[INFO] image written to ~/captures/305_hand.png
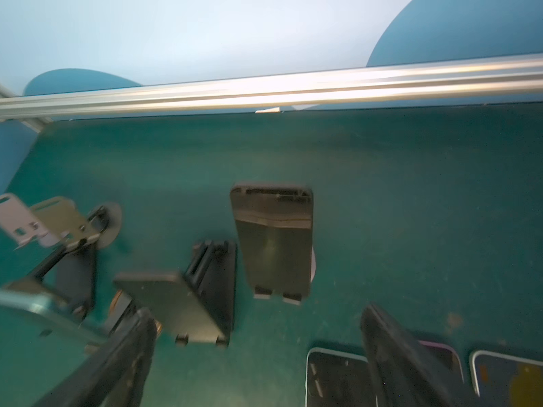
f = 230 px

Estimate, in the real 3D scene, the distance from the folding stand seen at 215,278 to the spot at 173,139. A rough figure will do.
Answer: It comes to 275 millimeters.
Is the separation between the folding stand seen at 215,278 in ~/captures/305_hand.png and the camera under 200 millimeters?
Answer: No.
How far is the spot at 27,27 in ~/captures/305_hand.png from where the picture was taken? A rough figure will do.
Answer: 326 millimeters or so.
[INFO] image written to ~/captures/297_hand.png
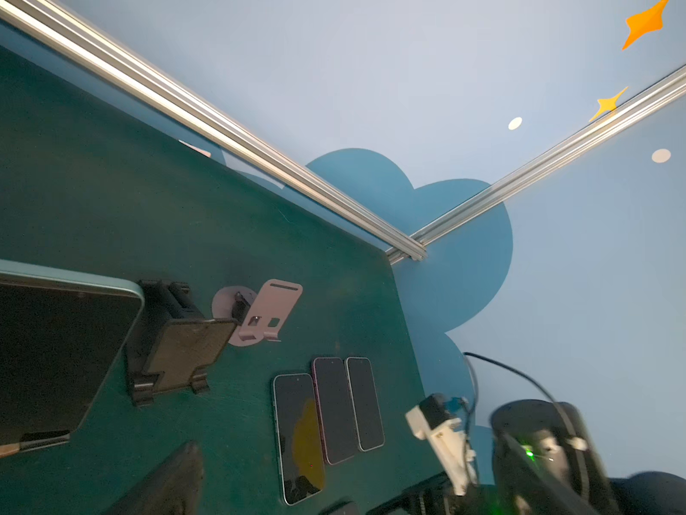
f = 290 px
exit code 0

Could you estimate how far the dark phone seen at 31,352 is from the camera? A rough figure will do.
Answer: Estimated at 142 millimeters.
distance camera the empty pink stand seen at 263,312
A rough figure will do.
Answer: Looks like 342 millimeters.
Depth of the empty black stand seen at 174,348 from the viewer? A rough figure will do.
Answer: 243 millimeters or so.
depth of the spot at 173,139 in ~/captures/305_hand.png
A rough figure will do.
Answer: I'd estimate 439 millimeters.
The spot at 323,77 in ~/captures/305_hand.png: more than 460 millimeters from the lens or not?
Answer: No.
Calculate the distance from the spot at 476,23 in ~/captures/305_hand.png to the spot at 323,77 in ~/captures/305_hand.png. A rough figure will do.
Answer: Around 176 millimeters.
